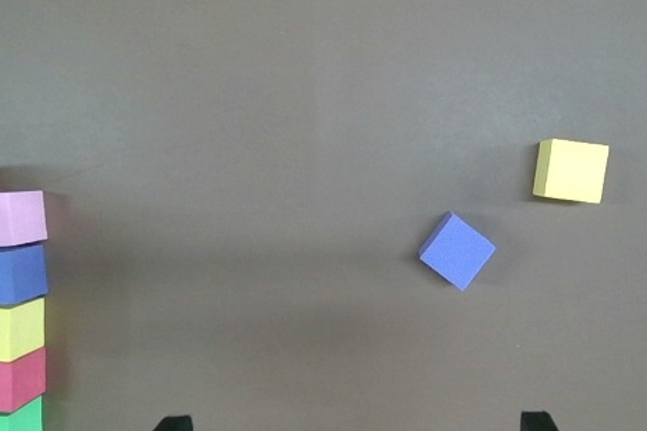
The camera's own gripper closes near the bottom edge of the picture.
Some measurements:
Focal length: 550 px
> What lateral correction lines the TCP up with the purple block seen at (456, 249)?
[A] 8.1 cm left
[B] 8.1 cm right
B
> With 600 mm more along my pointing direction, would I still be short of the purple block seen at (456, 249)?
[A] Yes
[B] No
B
